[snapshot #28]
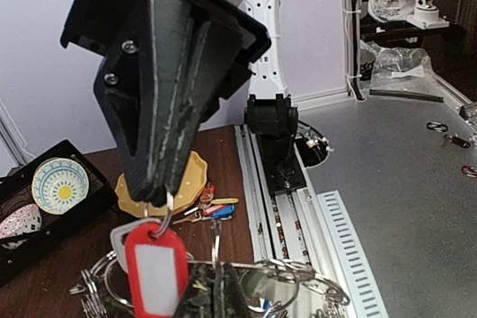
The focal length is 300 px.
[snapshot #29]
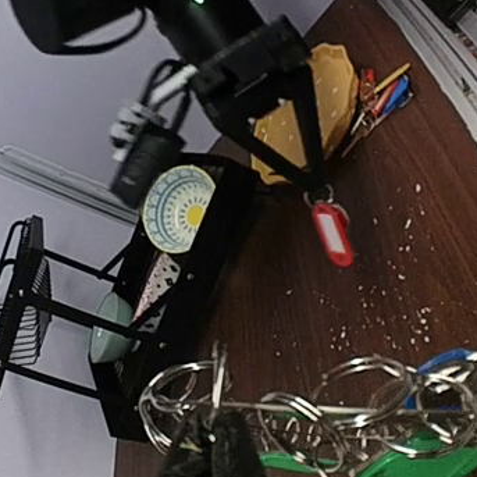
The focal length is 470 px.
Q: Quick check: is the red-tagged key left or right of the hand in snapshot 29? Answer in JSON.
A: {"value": "right"}
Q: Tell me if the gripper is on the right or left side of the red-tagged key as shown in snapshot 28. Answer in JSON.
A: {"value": "right"}
